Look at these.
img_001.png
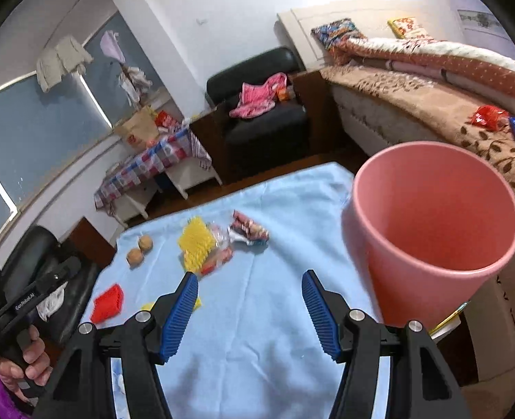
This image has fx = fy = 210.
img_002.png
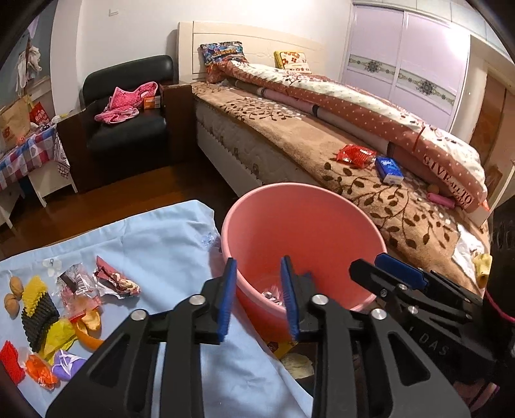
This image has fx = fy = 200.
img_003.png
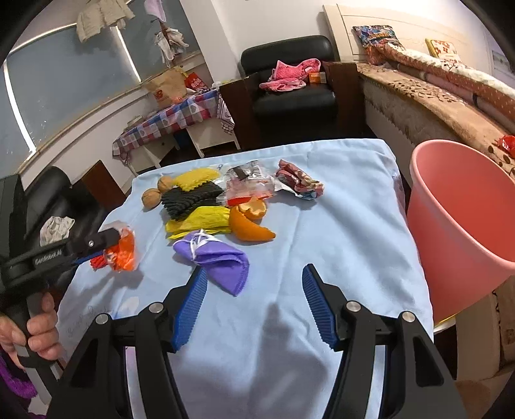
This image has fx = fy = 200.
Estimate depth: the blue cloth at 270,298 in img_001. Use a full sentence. Relative to the camera, the blue cloth at 270,298 in img_001 sits at a depth of 208 millimetres.
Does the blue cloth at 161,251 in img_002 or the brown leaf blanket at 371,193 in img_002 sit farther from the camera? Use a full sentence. In terms of distance to the camera, between the blue cloth at 161,251 in img_002 and the brown leaf blanket at 371,193 in img_002 the larger belongs to the brown leaf blanket.
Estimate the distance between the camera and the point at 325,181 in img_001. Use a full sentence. The camera is separated from the point at 325,181 in img_001 by 294 millimetres.
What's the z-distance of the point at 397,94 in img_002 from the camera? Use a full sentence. The camera is separated from the point at 397,94 in img_002 by 1700 millimetres.
